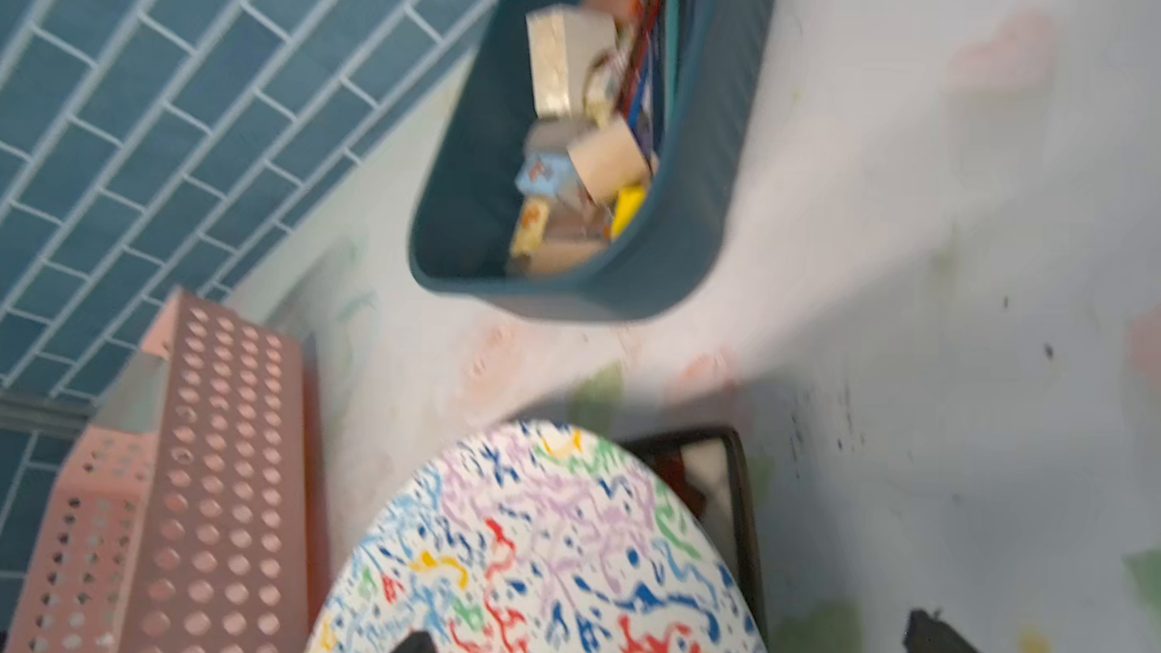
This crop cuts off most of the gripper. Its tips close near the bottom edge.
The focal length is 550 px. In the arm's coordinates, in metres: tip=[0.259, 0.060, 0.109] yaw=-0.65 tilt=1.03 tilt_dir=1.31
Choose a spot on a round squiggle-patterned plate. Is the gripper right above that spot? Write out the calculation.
Round squiggle-patterned plate: at (538, 553)
Going straight down, the gripper lands at: (846, 637)
Offset right in the image: about -0.106 m
Offset up in the image: about 0.026 m
Image right, in the arm's axes = (cos(yaw), sin(yaw)) = (cos(-0.65), sin(-0.65)) = (0.796, -0.605)
Image up, in the arm's axes = (-sin(yaw), cos(yaw)) = (0.605, 0.796)
Move = offset right * image right + offset up * image up = -0.106 * (0.796, -0.605) + 0.026 * (0.605, 0.796) = (-0.069, 0.085) m
Target = tip + move = (0.259, 0.060) + (-0.069, 0.085) = (0.190, 0.145) m
Length of the move = sqrt((-0.069)^2 + 0.085^2) = 0.109 m
Lined up (within 0.02 m)? 0.109 >= 0.02, so no
